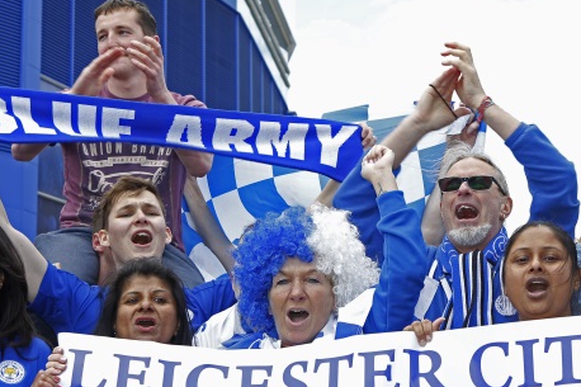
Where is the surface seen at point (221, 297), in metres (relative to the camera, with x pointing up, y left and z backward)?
(-0.48, 0.32, -5.16)

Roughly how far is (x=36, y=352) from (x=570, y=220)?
2325 millimetres

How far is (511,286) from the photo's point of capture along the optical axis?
4038 mm

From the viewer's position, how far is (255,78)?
2813 cm

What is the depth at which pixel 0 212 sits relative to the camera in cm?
490

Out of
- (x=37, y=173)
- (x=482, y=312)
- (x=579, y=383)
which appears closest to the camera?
(x=579, y=383)

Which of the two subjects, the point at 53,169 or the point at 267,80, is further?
the point at 267,80

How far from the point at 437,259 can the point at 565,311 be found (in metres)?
0.91

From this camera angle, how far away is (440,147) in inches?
261

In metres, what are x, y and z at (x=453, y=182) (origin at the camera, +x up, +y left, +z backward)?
(0.05, -0.71, -4.89)

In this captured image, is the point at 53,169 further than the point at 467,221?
Yes

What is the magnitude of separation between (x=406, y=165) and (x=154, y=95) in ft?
5.42

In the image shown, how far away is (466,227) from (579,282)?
0.76 m

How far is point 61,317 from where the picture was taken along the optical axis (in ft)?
15.5

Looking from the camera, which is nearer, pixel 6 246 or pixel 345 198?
pixel 6 246

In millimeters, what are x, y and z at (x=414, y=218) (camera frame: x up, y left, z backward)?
(-98, -476, -4325)

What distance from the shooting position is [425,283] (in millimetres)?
4782

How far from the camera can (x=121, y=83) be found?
565 centimetres

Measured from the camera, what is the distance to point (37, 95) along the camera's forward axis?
5257mm

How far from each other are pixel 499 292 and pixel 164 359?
136cm

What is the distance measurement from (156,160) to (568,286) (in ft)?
8.11

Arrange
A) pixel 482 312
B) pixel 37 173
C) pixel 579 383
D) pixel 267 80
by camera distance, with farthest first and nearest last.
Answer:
pixel 267 80
pixel 37 173
pixel 482 312
pixel 579 383

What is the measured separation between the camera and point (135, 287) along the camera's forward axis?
436 centimetres
